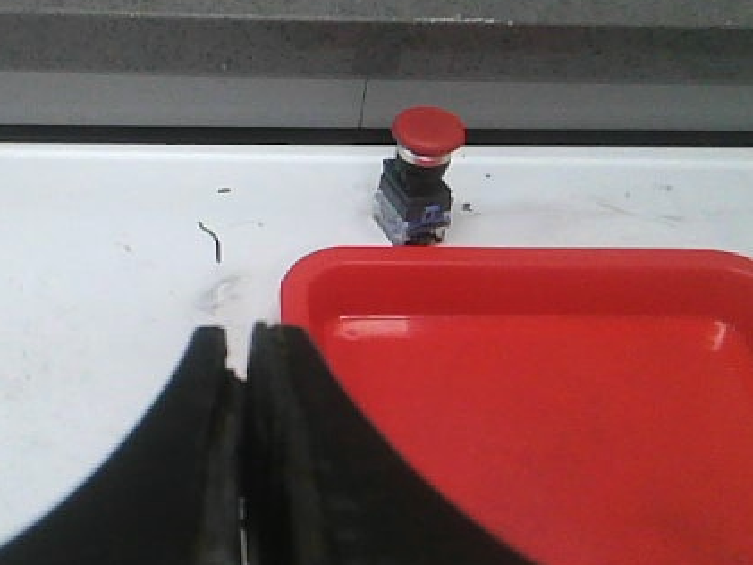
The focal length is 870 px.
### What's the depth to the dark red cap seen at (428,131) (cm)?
About 46.1 cm.

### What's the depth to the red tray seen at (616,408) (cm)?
About 42.0 cm.

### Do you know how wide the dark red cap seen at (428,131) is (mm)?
About 38 mm.

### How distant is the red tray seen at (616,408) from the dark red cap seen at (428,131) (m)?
About 0.162 m.

